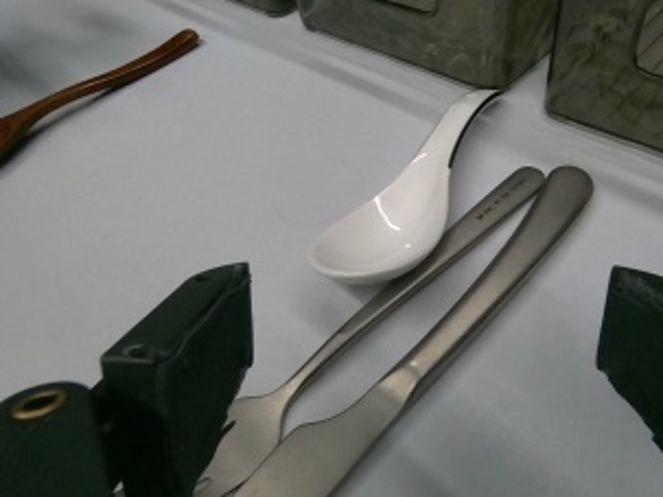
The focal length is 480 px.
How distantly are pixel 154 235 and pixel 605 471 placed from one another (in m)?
0.18

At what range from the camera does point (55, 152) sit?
26.3cm

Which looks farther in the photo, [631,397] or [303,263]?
[303,263]

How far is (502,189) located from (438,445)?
0.330ft

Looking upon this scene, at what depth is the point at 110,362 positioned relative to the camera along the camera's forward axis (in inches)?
2.57

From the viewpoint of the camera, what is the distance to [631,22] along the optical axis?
15.6 cm

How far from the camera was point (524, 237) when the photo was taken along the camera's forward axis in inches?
6.30

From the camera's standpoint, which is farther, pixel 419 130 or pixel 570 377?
pixel 419 130

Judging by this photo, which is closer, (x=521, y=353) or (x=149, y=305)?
(x=521, y=353)

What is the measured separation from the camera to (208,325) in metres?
0.08

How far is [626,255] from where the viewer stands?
5.98 inches

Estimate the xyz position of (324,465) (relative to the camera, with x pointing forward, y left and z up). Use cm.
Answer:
(12.8, 0.2, -5.9)

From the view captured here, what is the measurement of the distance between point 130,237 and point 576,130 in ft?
0.64

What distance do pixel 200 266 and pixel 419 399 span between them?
99 mm

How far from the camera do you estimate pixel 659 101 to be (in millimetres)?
165

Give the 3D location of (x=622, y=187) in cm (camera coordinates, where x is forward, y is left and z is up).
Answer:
(17.1, -11.1, 2.3)

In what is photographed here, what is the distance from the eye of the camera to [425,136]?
0.698ft

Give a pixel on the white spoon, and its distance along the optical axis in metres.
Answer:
(397,215), 0.180 metres
